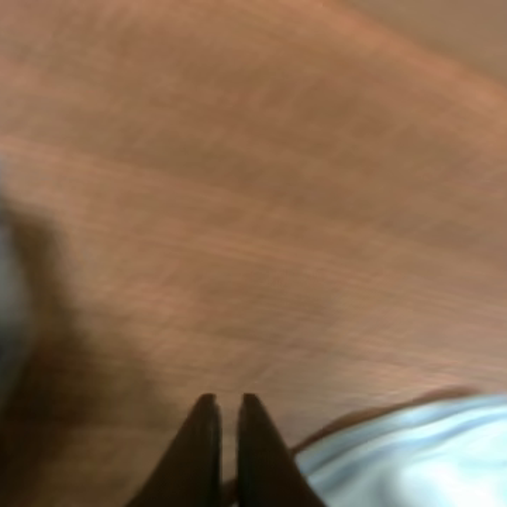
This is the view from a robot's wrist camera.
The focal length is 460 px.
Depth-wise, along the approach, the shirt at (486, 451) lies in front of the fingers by 5 cm.
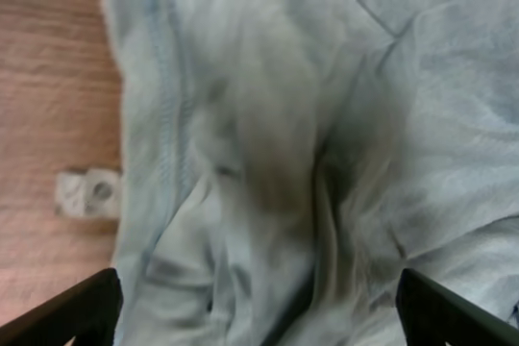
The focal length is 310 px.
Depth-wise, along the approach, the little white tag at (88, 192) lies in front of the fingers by 2 cm.
